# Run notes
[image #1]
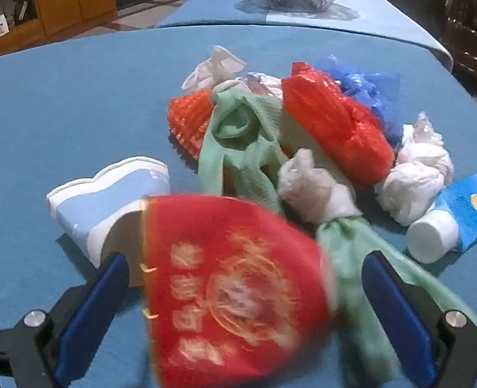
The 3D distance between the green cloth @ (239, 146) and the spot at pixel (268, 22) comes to 400 mm.
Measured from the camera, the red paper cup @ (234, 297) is 123 mm away.
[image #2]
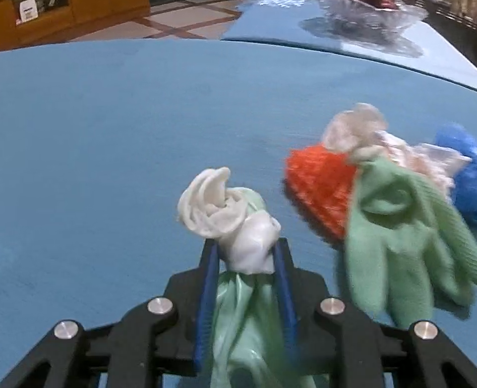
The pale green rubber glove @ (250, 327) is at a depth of 113 mm.
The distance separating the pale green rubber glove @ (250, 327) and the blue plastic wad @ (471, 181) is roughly 195 mm.
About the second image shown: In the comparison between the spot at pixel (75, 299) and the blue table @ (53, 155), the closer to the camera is the spot at pixel (75, 299).
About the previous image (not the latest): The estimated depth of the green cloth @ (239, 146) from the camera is 197 mm.
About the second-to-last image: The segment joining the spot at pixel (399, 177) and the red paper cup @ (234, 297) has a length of 124 mm.
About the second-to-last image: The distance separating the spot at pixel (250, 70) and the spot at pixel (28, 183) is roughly 274 mm.
